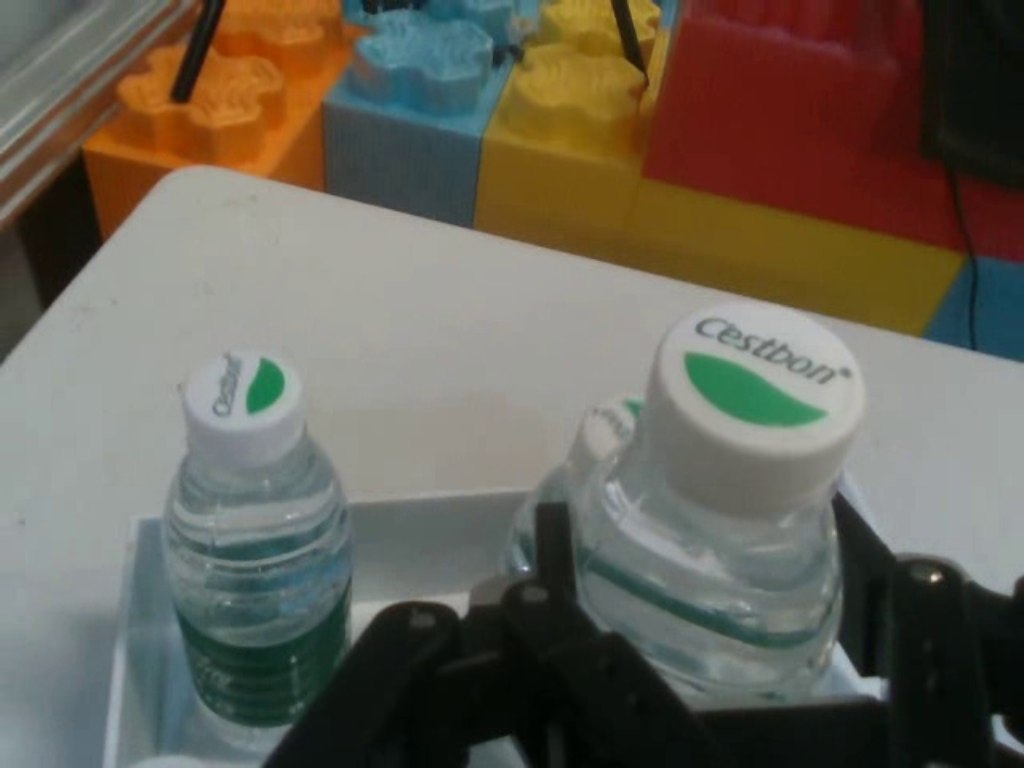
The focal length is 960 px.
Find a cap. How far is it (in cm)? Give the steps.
Location: (244, 399)
Edges: (236, 350), (251, 466)
Apparent size = √((251 − 236)² + (466 − 350)²) = 117 px
Physical size ≈ 3.4 cm
Depth = focal length × physical size / apparent size = 960 × 3.4 / 117 = 27.9 cm
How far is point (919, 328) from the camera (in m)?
0.92
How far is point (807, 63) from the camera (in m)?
0.77
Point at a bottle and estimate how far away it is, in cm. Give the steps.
Location: (258, 532)
Edges: (164, 551), (349, 551)
Apparent size = 349 − 164 = 185 px
Physical size ≈ 5.7 cm
Depth = focal length × physical size / apparent size = 960 × 5.7 / 185 = 29.6 cm
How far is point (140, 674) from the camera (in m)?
0.35
